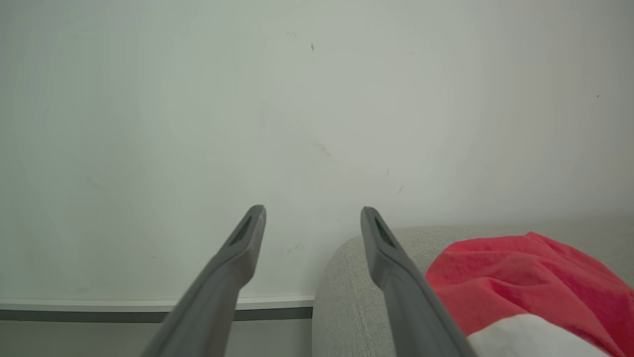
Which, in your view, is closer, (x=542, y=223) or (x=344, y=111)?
(x=344, y=111)

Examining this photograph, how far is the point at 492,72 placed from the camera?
40.8 cm

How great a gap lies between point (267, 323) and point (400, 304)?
0.601m

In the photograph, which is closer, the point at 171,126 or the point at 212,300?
the point at 212,300

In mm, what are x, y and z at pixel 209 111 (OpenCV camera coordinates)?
(-178, -110, 403)

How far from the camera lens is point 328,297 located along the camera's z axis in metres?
0.302

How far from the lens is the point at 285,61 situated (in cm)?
38.7

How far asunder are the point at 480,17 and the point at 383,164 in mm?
268

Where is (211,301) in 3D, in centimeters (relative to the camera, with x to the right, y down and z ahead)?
(-2.9, 3.4, 6.3)

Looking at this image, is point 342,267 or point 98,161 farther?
point 98,161

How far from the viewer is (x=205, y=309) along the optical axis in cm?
6.0

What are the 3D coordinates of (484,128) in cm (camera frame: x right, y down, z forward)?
(30.5, -9.1, 44.1)

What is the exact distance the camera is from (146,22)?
1.167 ft

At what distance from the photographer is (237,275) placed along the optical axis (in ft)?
0.251

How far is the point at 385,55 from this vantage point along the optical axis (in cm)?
39.3

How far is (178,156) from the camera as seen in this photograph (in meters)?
0.425

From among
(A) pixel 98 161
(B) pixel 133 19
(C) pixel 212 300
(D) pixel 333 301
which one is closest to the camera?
(C) pixel 212 300

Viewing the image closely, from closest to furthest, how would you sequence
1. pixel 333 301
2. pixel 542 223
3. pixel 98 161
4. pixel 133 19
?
pixel 333 301 → pixel 133 19 → pixel 98 161 → pixel 542 223

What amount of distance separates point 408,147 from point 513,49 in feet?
0.732

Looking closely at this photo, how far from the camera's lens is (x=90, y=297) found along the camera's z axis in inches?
20.25

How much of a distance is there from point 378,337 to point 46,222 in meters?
0.644

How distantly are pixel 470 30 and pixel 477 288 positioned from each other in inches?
15.90

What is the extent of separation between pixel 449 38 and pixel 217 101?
0.383 metres
